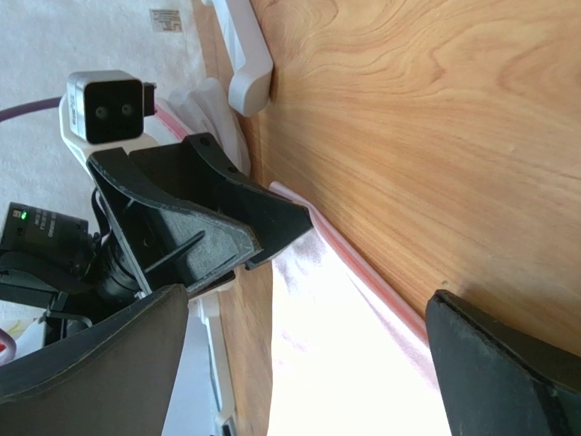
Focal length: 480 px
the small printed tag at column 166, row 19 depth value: 55.3 centimeters.
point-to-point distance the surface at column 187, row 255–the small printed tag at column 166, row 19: 37.6 centimeters.
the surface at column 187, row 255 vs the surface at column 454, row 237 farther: The surface at column 187, row 255.
